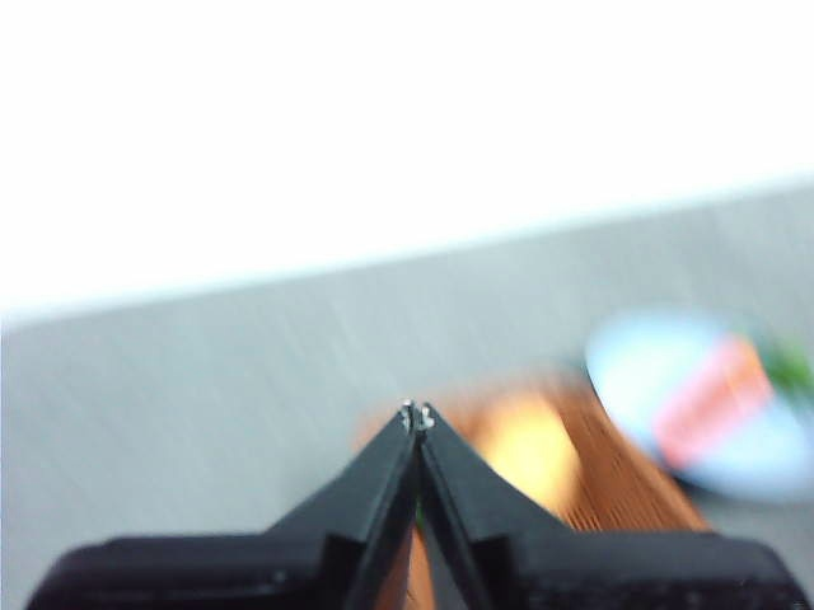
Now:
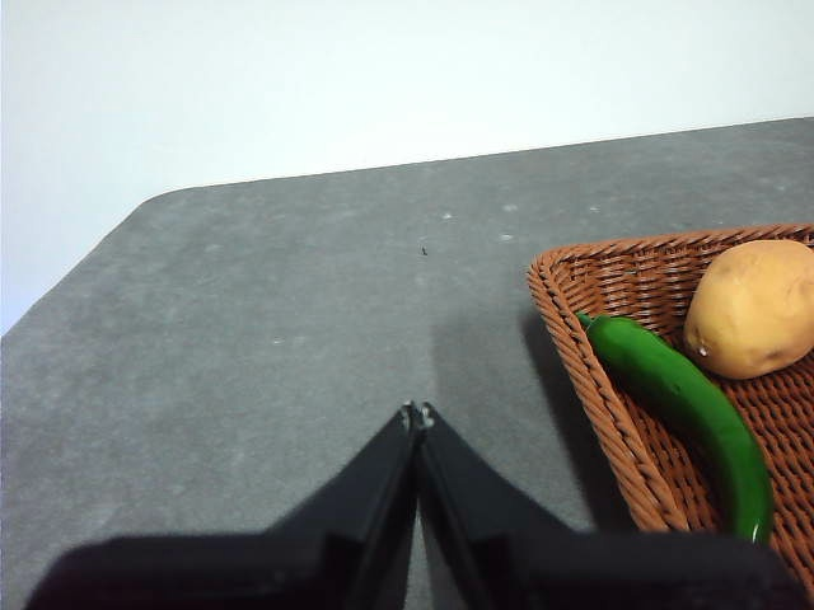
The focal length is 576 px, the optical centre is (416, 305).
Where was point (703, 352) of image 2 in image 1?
hidden
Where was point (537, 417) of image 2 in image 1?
hidden
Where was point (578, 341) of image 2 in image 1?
hidden
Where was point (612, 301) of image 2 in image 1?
hidden
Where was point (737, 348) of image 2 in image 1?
hidden
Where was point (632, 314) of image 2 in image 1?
hidden
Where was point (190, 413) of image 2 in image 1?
hidden
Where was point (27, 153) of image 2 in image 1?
out of view
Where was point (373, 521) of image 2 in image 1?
on the gripper
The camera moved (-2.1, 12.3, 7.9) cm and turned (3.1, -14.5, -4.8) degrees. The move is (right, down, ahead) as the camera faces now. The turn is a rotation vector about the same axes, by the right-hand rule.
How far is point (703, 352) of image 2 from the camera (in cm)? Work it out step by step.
In image 1: hidden, so can't triangulate
Estimated depth: about 29.7 cm
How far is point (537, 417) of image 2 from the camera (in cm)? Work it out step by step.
In image 1: hidden, so can't triangulate
Estimated depth: about 31.9 cm
